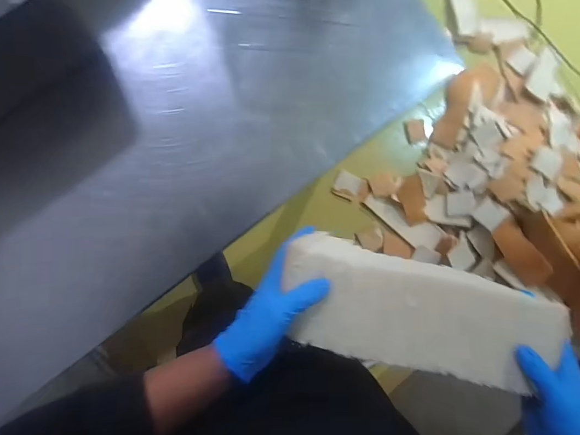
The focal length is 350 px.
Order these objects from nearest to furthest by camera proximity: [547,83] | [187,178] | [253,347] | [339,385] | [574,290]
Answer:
1. [253,347]
2. [339,385]
3. [187,178]
4. [574,290]
5. [547,83]

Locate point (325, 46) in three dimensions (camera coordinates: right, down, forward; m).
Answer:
(0.055, -0.264, 0.543)

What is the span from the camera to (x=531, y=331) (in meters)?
0.348

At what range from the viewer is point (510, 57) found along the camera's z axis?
4.880 feet

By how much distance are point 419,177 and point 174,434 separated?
4.193ft

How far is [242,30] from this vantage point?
1.724 ft

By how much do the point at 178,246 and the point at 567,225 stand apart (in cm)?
130.1

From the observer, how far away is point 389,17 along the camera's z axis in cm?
53.0

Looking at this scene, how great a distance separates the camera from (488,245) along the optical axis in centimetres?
132.5

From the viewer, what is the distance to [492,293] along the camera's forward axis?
360 millimetres

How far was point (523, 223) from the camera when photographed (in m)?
1.272

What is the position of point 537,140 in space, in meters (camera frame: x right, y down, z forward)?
(1.043, -0.325, 1.439)

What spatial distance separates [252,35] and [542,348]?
0.542 m

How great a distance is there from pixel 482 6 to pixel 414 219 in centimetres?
112.9

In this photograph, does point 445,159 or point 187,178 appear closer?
point 187,178

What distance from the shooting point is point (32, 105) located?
0.506m

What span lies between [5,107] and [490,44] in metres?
1.666

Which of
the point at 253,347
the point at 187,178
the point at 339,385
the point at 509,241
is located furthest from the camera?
the point at 509,241

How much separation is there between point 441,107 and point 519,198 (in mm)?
502

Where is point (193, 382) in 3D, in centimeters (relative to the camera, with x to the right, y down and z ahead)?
(-9.2, 15.9, 34.5)

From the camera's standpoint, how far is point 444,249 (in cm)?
134.1

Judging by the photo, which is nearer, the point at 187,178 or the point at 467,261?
the point at 187,178

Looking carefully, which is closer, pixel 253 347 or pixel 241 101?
pixel 253 347
